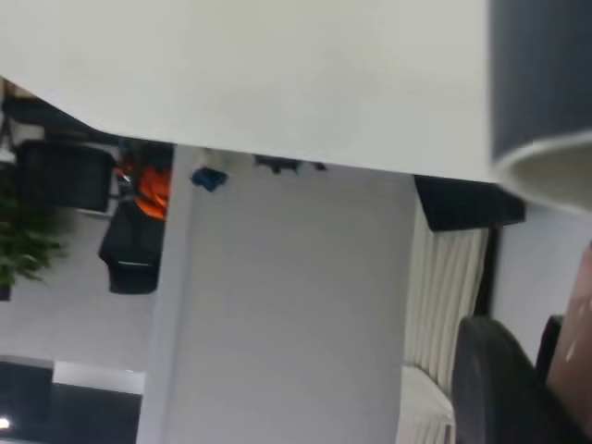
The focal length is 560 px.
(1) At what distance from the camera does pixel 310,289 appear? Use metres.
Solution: It's 1.35 m away.
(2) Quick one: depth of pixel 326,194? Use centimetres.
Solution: Its depth is about 138 cm.
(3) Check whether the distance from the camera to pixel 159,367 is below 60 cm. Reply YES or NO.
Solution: NO.
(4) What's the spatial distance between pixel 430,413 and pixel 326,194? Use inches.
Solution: That's roughly 22 in.
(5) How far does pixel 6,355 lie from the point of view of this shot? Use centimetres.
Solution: Somewhere near 535 cm.
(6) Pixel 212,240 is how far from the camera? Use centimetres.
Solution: About 137 cm.
